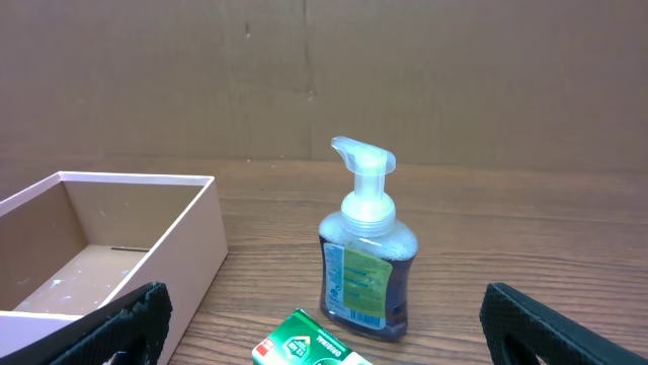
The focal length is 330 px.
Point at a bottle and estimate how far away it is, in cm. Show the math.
Position in the image: (368, 241)
Opposite edges: (319, 232), (418, 246)
Size in pixels = sqrt((418 - 319)^2 + (246 - 232)^2) = 100 px
Physical size: about 7.9 cm
Distance = focal length * physical size / size in pixels = 330 * 7.9 / 100 = 26.1 cm
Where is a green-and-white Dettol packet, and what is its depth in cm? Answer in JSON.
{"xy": [300, 344], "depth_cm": 25.2}
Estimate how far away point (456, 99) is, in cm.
54.7
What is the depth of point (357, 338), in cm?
29.0
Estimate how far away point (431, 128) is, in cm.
57.6
